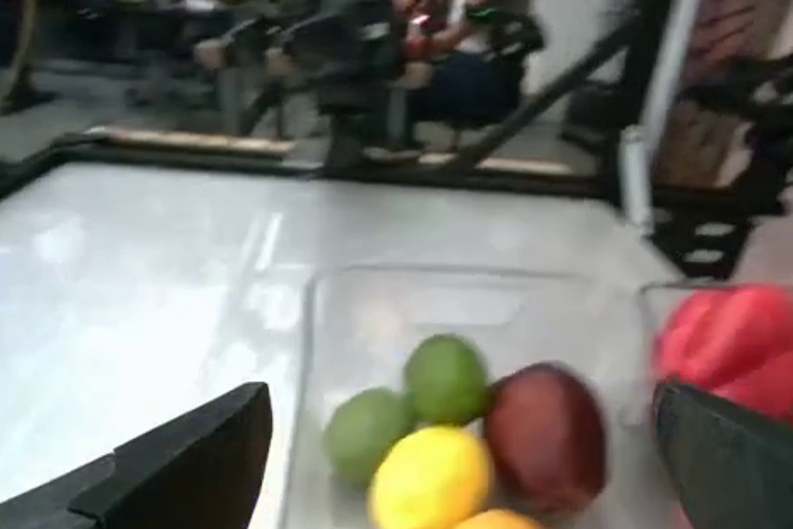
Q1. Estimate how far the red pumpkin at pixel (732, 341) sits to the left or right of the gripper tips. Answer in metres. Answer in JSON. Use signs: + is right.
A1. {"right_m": 0.146}

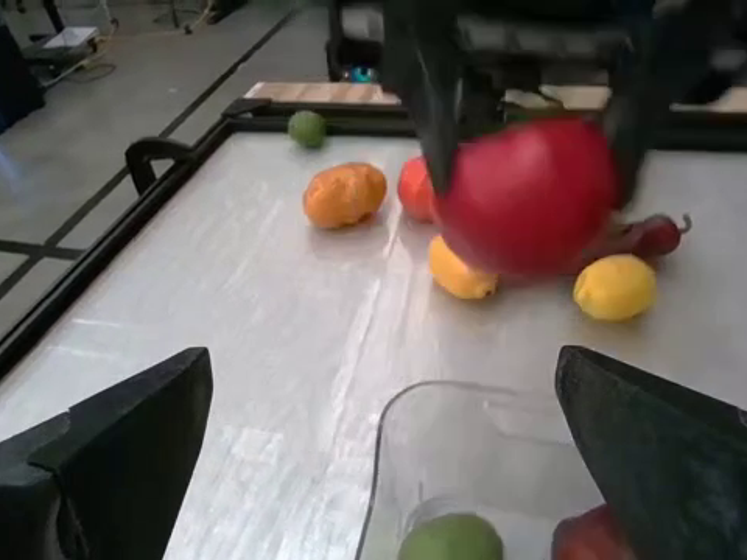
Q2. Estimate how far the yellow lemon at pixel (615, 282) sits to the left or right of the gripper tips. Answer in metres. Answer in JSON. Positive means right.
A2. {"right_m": 0.204}

